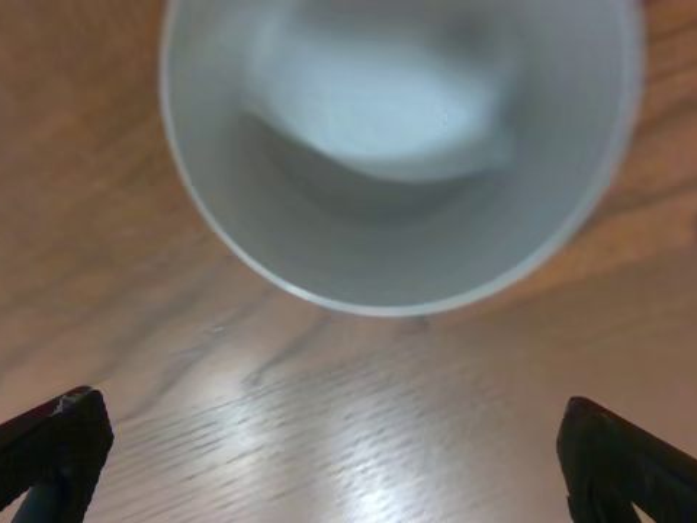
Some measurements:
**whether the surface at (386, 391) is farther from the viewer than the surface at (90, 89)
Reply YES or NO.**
YES

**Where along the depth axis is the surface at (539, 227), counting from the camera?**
Close to 0.13m.

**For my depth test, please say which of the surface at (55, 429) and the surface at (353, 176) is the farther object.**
I'd go with the surface at (353, 176).

